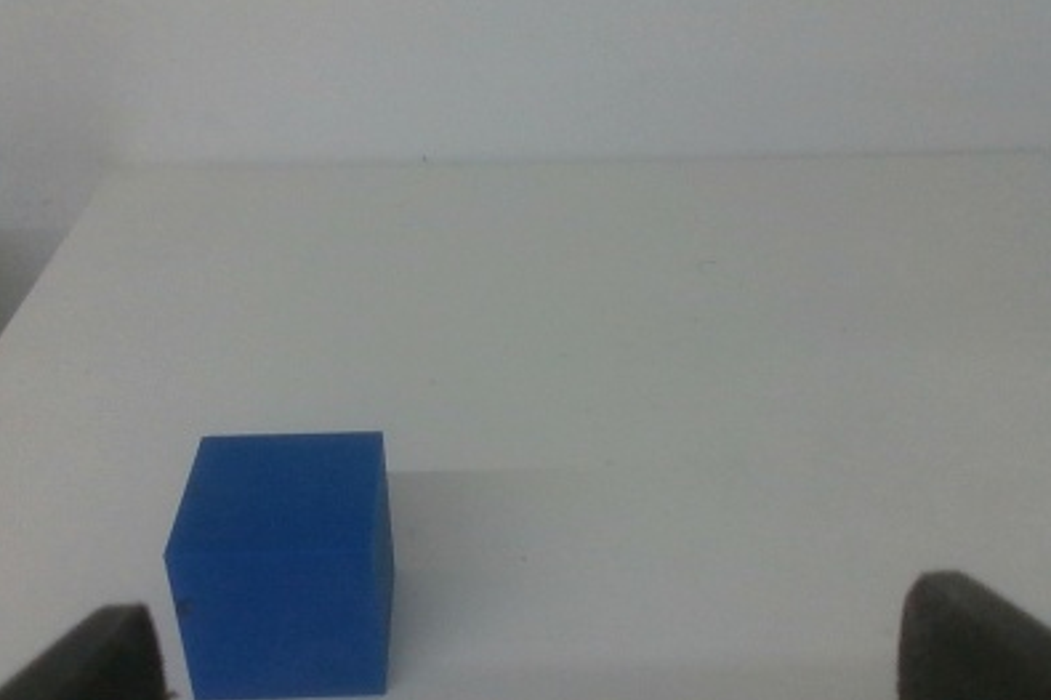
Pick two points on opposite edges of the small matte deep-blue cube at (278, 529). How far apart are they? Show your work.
Real size ≈ 7.0 cm
Edge pixels: (276, 434), (282, 695)
Size in pixels = sqrt((282 - 276)^2 + (695 - 434)^2) = 261 px
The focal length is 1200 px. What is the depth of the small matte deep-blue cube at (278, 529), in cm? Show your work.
Distance = focal length * real size / size in pixels = 1200 * 7.0 / 261 = 32.2 cm
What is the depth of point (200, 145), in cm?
63.3
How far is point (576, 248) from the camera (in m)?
0.549
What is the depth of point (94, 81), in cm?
61.5
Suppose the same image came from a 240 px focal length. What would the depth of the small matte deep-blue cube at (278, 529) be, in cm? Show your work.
Distance = focal length * real size / size in pixels = 240 * 7.0 / 261 = 6.4 cm
